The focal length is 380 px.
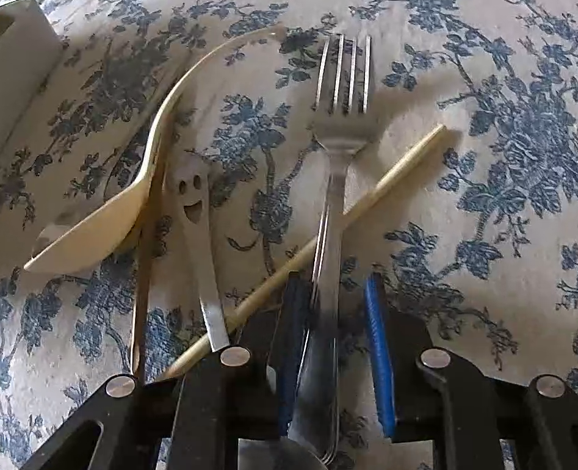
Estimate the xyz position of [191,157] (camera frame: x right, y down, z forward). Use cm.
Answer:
(-4.4, -3.4, 16.4)

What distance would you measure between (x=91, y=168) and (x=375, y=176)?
0.467 ft

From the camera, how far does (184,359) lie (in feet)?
0.43

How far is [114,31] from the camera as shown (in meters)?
0.23

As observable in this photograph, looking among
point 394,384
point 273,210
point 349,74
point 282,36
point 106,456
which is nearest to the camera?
point 106,456

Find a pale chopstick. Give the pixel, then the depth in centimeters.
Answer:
[398,172], 14.5 centimeters

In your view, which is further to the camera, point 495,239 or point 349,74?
point 349,74

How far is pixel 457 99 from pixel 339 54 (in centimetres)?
6.5

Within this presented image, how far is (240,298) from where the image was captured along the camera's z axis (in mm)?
138

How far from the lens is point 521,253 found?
125 mm

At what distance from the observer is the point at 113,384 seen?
7.4cm

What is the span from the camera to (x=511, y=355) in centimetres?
11.2

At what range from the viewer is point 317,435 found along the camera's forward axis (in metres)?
0.12

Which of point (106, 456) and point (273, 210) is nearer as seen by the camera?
point (106, 456)

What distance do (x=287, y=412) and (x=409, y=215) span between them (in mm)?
91

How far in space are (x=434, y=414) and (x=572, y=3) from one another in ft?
0.95

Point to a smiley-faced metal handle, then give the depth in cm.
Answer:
[191, 197], 15.3 cm

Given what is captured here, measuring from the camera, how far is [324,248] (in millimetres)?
135

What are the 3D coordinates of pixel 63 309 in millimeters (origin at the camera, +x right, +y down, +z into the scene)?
(-104, 36, 148)

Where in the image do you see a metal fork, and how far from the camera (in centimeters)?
(343,99), 16.3 centimeters
